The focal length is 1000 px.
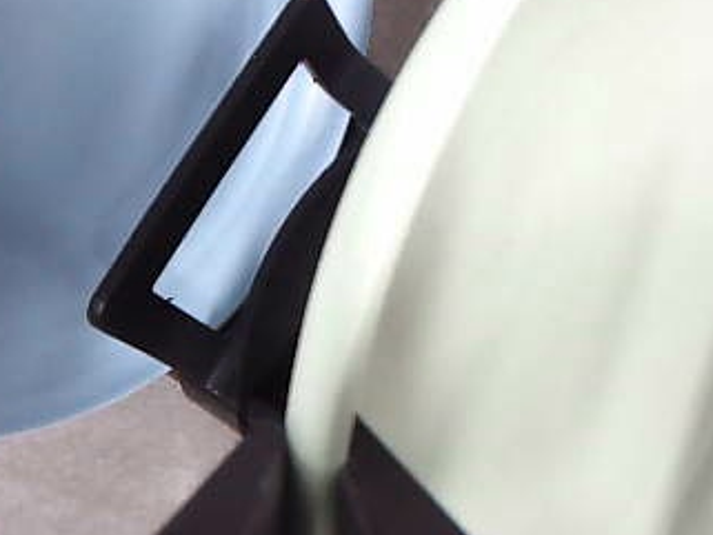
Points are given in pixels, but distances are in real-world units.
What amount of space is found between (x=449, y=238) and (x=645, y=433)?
0.079 metres

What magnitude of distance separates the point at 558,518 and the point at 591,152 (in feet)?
0.220

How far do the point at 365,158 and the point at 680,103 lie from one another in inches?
3.27

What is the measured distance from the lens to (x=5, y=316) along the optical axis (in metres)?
0.268

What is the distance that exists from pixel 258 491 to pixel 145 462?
8.83 inches

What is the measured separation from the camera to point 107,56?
0.874ft

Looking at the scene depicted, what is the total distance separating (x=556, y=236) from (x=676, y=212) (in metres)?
0.034

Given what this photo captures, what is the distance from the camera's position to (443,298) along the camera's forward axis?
143mm

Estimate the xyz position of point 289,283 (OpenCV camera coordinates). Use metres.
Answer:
(-0.020, 0.005, 0.301)

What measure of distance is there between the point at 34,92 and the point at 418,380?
158mm

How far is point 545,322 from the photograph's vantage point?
16.5 cm

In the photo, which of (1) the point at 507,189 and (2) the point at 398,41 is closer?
(1) the point at 507,189

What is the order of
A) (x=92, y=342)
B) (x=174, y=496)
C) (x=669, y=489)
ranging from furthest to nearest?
1. (x=174, y=496)
2. (x=92, y=342)
3. (x=669, y=489)

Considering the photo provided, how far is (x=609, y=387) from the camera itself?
7.30 inches

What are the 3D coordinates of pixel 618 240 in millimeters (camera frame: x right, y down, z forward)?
(44, -5, 173)

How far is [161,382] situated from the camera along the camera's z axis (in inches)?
12.81

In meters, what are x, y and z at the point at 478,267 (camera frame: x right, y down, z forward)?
(0.018, 0.000, 0.148)

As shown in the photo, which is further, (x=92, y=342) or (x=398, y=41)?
(x=398, y=41)

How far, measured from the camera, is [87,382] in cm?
28.4

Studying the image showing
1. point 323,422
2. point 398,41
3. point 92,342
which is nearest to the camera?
point 323,422

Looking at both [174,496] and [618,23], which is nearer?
[618,23]

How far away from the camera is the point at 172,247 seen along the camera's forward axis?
0.864ft

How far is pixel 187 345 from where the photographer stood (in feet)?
0.933
